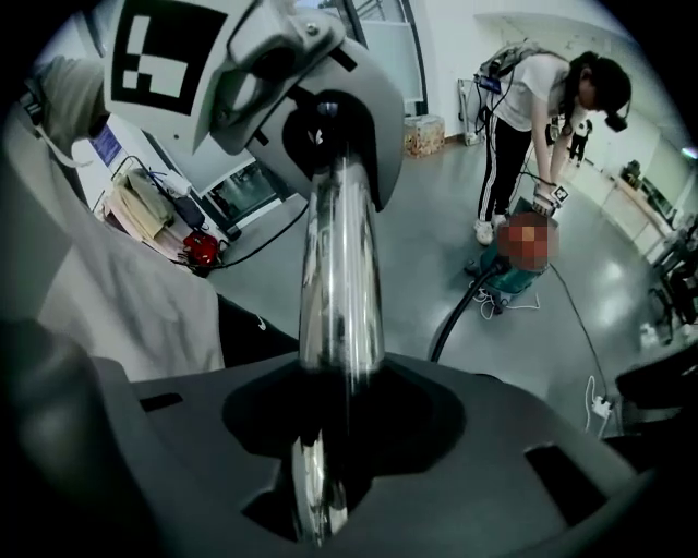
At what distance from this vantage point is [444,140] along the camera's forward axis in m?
1.876

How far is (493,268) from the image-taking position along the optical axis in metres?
0.602

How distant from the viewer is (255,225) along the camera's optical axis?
1992mm

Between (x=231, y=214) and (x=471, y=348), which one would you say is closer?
(x=471, y=348)

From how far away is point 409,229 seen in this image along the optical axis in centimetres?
125.3

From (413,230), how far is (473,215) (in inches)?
23.12

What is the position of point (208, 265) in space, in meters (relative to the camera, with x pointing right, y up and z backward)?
(-1.541, 0.086, -1.561)

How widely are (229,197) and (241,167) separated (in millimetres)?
494

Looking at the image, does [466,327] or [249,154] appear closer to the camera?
[466,327]

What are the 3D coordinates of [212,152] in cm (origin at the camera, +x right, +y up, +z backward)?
(-155.2, 142.0, -134.7)

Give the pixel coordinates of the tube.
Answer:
(339, 274)

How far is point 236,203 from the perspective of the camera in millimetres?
2001

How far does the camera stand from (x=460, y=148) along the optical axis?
1.931 metres

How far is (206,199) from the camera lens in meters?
1.738

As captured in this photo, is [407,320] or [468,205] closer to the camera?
[407,320]

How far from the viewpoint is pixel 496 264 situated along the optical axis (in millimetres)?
603

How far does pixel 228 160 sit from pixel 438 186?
2.448 meters

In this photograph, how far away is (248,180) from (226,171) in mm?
315
